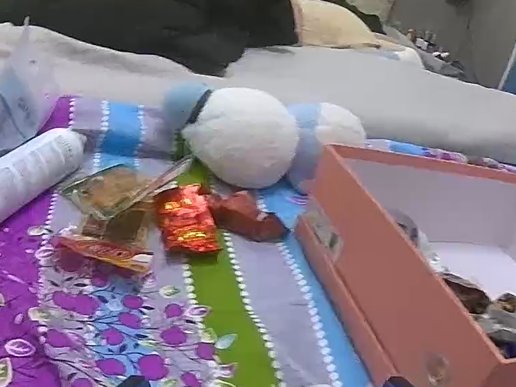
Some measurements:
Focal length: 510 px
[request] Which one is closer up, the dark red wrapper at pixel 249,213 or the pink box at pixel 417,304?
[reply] the pink box
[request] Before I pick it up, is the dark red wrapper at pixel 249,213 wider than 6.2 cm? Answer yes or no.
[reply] no
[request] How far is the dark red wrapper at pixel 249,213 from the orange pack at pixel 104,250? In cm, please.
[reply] 15.5 cm
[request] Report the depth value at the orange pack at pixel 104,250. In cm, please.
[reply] 44.9 cm
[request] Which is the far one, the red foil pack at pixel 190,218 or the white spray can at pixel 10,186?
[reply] the red foil pack
